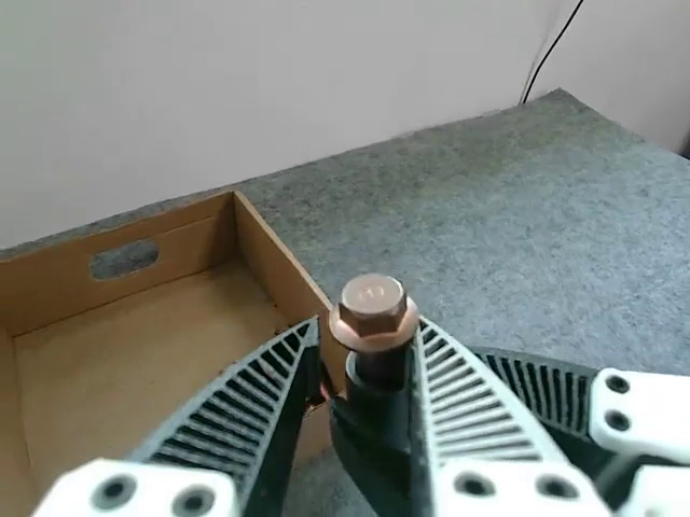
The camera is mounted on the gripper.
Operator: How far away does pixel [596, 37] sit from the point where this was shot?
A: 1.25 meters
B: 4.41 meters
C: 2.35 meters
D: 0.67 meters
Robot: D
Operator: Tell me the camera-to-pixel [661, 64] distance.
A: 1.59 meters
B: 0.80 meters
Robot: B
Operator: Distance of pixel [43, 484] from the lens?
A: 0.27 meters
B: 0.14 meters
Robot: A
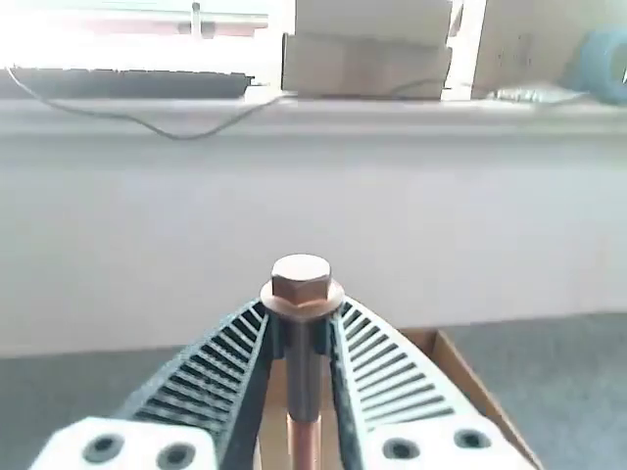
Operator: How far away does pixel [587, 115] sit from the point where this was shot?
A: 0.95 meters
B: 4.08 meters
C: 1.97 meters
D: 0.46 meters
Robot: D
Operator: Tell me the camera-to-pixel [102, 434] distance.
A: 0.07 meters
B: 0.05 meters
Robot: A
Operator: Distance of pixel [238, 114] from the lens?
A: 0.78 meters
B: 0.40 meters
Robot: B
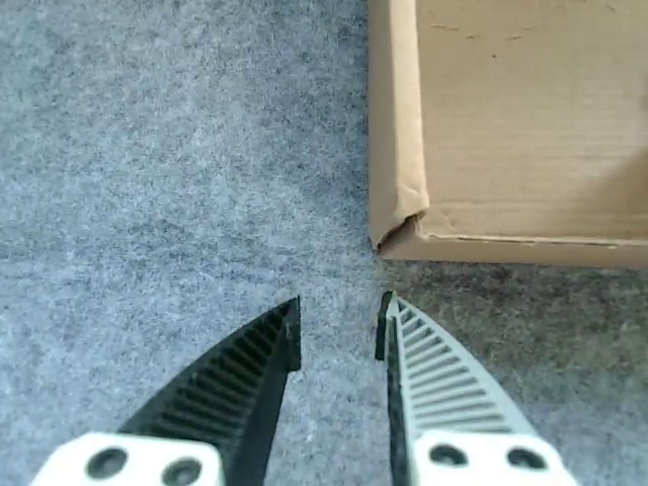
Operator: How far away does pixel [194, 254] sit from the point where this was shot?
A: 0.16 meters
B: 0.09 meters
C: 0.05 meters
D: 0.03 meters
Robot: A
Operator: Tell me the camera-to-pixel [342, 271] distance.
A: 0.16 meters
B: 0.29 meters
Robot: A
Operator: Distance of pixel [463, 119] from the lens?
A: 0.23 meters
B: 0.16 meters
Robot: B
